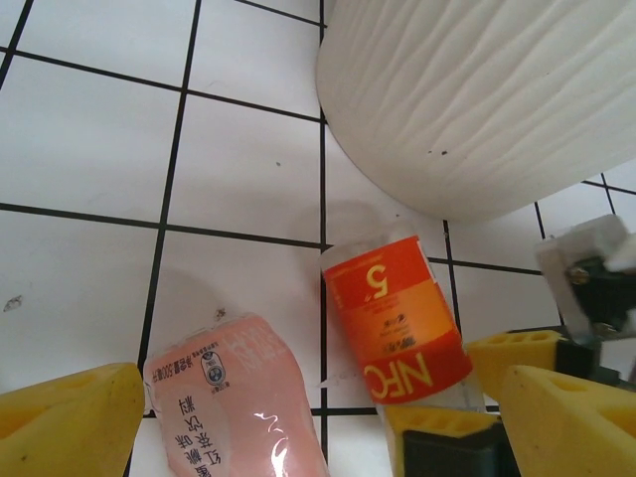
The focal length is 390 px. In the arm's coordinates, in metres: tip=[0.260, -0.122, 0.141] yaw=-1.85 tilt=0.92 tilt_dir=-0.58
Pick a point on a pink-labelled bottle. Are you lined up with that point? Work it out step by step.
Pink-labelled bottle: pixel (238, 407)
Where the gripper would land if lowered straight down: (257, 392)
Offset right in the image: about -0.007 m
Offset up in the image: about -0.006 m
Image right, in the arm's axes = (cos(yaw), sin(yaw)) = (cos(-1.85), sin(-1.85)) = (-0.276, -0.961)
Image up, in the arm's axes = (-sin(yaw), cos(yaw)) = (0.961, -0.276)
Move = offset right * image right + offset up * image up = -0.007 * (-0.276, -0.961) + (-0.006) * (0.961, -0.276) = (-0.004, 0.008) m
Target = tip + move = (0.260, -0.122) + (-0.004, 0.008) = (0.256, -0.114) m
Distance to move = sqrt((-0.004)^2 + 0.008^2) = 0.009 m
Lined up (within 0.02 m)? 0.009 < 0.02, so yes
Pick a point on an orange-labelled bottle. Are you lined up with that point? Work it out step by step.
Orange-labelled bottle: pixel (397, 328)
Where the gripper would land if lowered straight down: (257, 392)
Offset right in the image: about 0.070 m
Offset up in the image: about 0.031 m
Image right, in the arm's axes = (cos(yaw), sin(yaw)) = (cos(-1.85), sin(-1.85)) = (-0.276, -0.961)
Image up, in the arm's axes = (-sin(yaw), cos(yaw)) = (0.961, -0.276)
Move = offset right * image right + offset up * image up = 0.070 * (-0.276, -0.961) + 0.031 * (0.961, -0.276) = (0.010, -0.076) m
Target = tip + move = (0.260, -0.122) + (0.010, -0.076) = (0.270, -0.198) m
Distance to move = sqrt(0.010^2 + (-0.076)^2) = 0.077 m
Lined up (within 0.02 m)? 0.077 >= 0.02, so no
